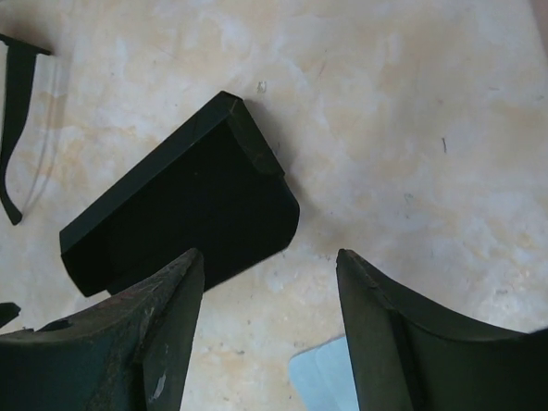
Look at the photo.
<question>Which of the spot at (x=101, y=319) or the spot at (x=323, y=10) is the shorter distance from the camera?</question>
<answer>the spot at (x=101, y=319)</answer>
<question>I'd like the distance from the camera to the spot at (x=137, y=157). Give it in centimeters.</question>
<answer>25.4 centimeters</answer>
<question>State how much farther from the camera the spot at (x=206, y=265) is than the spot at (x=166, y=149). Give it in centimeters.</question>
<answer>3.3 centimeters</answer>
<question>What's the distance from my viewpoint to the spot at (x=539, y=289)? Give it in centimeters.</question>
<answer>16.6 centimeters</answer>
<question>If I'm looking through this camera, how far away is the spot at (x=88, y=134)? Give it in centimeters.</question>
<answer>27.1 centimeters</answer>
